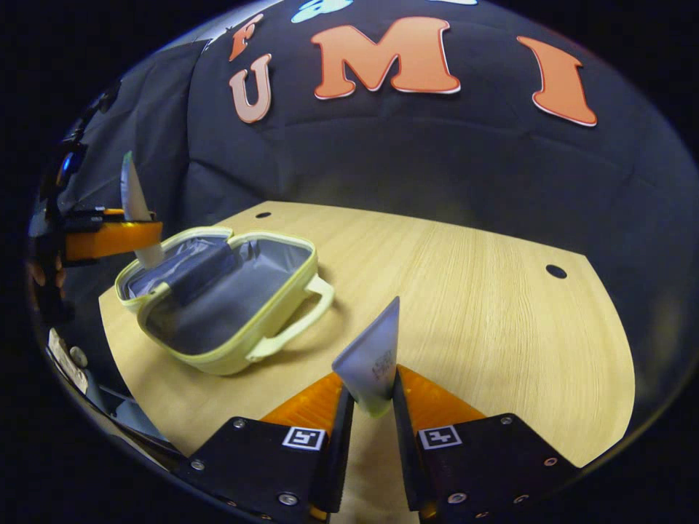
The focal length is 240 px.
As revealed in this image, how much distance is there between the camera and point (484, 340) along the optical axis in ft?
0.871

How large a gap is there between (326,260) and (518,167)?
0.475m

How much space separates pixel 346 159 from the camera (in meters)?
0.571

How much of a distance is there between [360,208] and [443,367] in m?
0.545

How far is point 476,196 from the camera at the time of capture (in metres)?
0.469

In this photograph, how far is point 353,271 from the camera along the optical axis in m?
0.430

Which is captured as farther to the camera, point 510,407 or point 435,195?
point 435,195

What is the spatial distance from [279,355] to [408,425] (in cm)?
24.4

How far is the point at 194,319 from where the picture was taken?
0.311 metres

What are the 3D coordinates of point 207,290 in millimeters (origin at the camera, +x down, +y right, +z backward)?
(54, -257, -360)

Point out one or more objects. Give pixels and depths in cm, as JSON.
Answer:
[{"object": "open suitcase", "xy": [220, 302], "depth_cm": 35.4}, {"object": "table", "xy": [483, 291], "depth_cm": 34.7}, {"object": "small tube", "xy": [371, 360], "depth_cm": 9.5}]

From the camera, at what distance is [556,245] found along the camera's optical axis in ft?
1.380

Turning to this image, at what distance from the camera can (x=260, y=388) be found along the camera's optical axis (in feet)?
0.757

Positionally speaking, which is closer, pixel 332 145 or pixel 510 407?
pixel 510 407

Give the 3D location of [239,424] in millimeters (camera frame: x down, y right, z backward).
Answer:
(73, -47, -64)

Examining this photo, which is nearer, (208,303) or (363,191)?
(208,303)

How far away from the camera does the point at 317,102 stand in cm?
47.2

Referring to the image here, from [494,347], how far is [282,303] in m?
0.289
